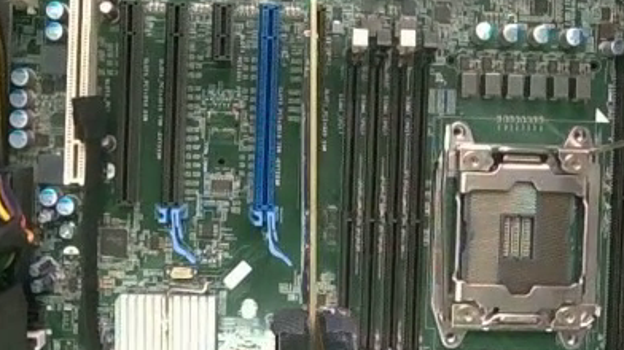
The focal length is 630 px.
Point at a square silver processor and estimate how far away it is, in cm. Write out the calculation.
Pixel: (518, 207)
Edge pixels: (515, 329), (518, 144)
Apparent size = √((518 - 515)² + (329 - 144)²) = 185 px
Actual size ≈ 8.3 cm
Distance from the camera = focal length · actual size / apparent size = 630 · 8.3 / 185 = 28.3 cm
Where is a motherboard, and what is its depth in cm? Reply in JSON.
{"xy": [362, 113], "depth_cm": 28.2}
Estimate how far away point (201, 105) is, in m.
0.283
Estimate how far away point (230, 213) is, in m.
0.283
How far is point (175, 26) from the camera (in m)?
0.275
